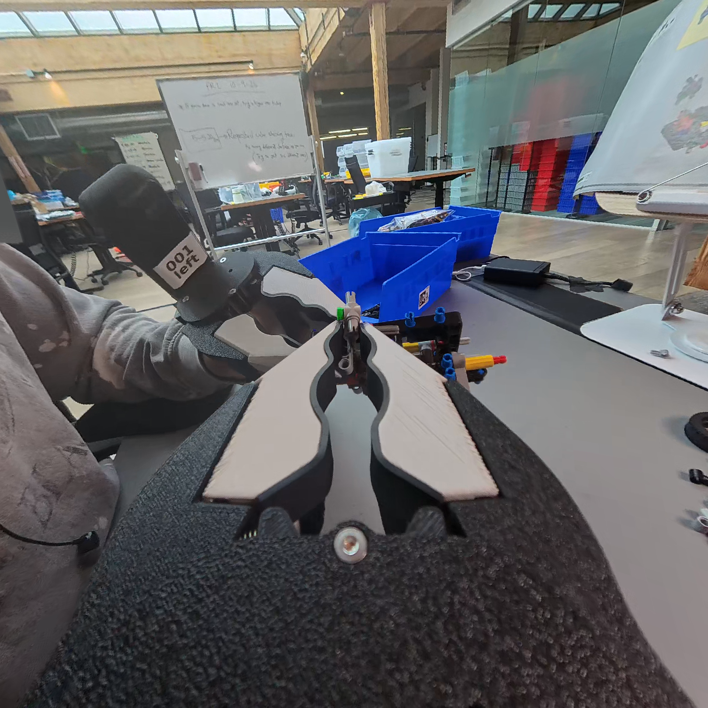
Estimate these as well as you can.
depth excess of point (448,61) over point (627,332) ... 15.1 feet
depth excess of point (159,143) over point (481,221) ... 3.9 feet
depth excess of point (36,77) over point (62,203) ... 3.3 feet
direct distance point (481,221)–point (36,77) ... 26.0 feet
